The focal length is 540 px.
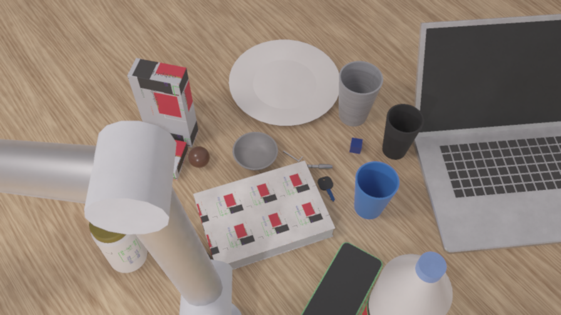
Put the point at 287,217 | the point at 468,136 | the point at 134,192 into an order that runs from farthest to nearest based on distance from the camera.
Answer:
the point at 468,136
the point at 287,217
the point at 134,192

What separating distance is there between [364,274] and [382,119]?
328mm

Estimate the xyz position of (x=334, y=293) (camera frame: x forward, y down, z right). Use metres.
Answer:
(0.872, 0.219, 0.087)

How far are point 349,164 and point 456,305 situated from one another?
30.8 centimetres

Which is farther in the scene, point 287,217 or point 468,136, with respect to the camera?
point 468,136

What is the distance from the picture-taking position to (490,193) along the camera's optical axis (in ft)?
3.18

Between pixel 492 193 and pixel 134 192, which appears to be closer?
pixel 134 192

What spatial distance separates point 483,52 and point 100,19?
0.81 meters

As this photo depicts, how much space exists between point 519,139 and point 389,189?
1.005 ft

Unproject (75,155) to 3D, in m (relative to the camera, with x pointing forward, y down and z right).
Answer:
(0.438, -0.001, -0.166)

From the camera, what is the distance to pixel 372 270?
35.17 inches

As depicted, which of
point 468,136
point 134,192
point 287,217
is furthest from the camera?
point 468,136

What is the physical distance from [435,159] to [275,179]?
305 millimetres

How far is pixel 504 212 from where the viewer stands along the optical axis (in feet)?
3.12

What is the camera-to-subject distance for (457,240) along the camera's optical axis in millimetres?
921

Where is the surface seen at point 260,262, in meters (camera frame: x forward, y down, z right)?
(0.906, 0.177, -0.034)

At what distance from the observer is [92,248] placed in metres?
0.91

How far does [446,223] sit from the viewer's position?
938 millimetres

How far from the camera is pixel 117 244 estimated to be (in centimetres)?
79.5

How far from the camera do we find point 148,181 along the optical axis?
0.41 metres

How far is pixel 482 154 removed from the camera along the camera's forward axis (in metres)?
1.02

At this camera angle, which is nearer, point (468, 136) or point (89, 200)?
point (89, 200)

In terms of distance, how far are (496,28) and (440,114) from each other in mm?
179
